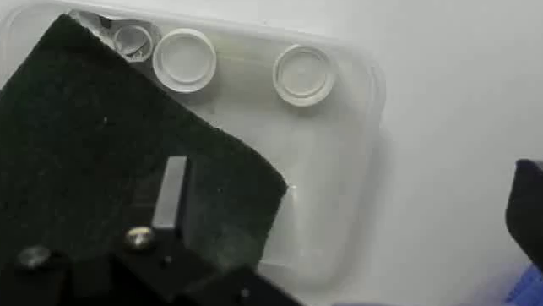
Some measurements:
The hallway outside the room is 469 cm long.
[request] Quick check: how far is the point seen at <332, 167> from the point seen at <67, 133>, in inches? Digits only.
[reply] 5.5
[request] Where along the depth axis is the point seen at <332, 167>, counting from the camera, in inches? Digits only.
[reply] 13.3
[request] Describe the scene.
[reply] A translucent plastic container sits on a white surface, with a dark, fuzzy-looking piece of material and a few small round whitish items in it. Dark gripper parts with metal screws show at the bottom, and something black and something blue are at the right edge.
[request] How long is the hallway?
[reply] The hallway is 469 cm long.
[request] How far into the scene is the surface at <469, 6>, counting from the camera, in inches? Digits only.
[reply] 11.8
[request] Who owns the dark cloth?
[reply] Can't tell from the photo.
[request] Depth to the surface at <357, 269>, please. [inches] Digits only.
[reply] 14.6
